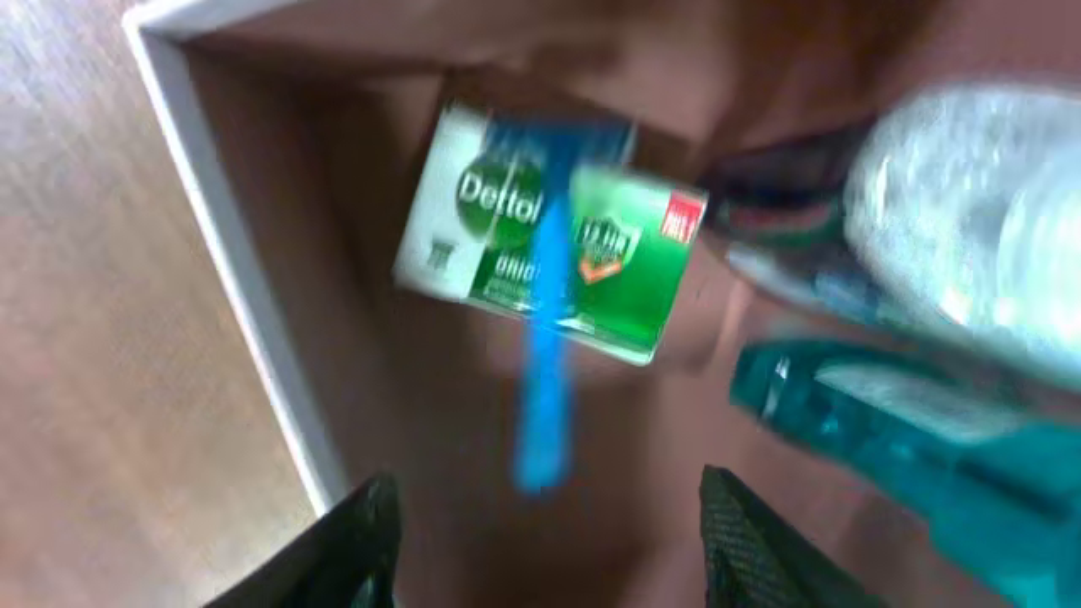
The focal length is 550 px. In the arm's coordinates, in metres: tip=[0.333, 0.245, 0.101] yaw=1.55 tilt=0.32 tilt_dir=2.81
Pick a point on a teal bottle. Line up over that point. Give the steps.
Teal bottle: pixel (914, 429)
Where the gripper would land: (507, 360)
Offset right in the picture ≈ 0.085 m
Offset up in the picture ≈ 0.005 m (measured parallel to the ground, though from here the point appears below the landing spot)
Picture right, in the arm's axes = (cos(yaw), sin(yaw)) = (cos(1.55), sin(1.55)) = (0.021, 1.000)
Picture up, in the arm's axes = (-sin(yaw), cos(yaw)) = (-1.000, 0.021)
Move = offset right · picture right + offset up · picture up = 0.085 · (0.021, 1.000) + 0.005 · (-1.000, 0.021) = (-0.003, 0.085) m
New position = tip + move = (0.333, 0.245) + (-0.003, 0.085) = (0.330, 0.330) m
Length of the move = √((-0.003)² + 0.085²) = 0.085 m
Lined up to begin with (within 0.02 m)? 0.085 ≥ 0.02, so no
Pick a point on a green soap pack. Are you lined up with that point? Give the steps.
Green soap pack: pixel (590, 254)
Where the gripper would land: (507, 360)
Offset right in the picture ≈ 0.024 m
Offset up in the picture ≈ 0.041 m
Picture right, in the arm's axes = (cos(yaw), sin(yaw)) = (cos(1.55), sin(1.55)) = (0.021, 1.000)
Picture up, in the arm's axes = (-sin(yaw), cos(yaw)) = (-1.000, 0.021)
Move = offset right · picture right + offset up · picture up = 0.024 · (0.021, 1.000) + 0.041 · (-1.000, 0.021) = (-0.040, 0.025) m
New position = tip + move = (0.333, 0.245) + (-0.040, 0.025) = (0.293, 0.270) m
Length of the move = √((-0.040)² + 0.025²) = 0.047 m
Lined up (within 0.02 m)? 0.047 ≥ 0.02, so no
